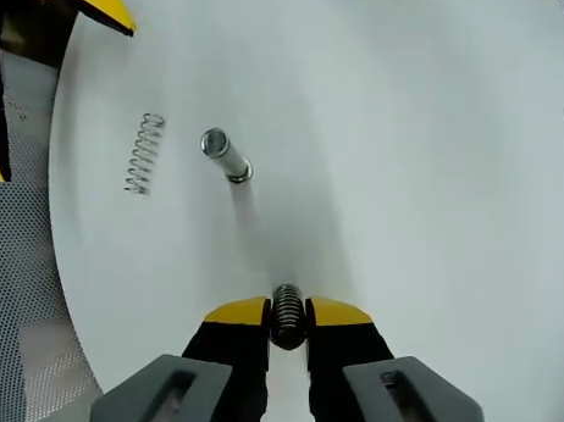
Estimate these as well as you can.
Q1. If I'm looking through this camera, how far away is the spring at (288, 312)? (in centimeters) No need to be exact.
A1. 11 centimeters.

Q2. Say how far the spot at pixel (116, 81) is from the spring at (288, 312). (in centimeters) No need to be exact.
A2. 20 centimeters.

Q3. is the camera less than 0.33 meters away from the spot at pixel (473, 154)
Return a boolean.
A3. True

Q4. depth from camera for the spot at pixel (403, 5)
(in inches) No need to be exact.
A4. 6 inches.

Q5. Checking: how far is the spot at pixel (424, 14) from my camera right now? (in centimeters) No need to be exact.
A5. 16 centimeters.

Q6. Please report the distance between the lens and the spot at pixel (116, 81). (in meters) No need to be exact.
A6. 0.15 meters.

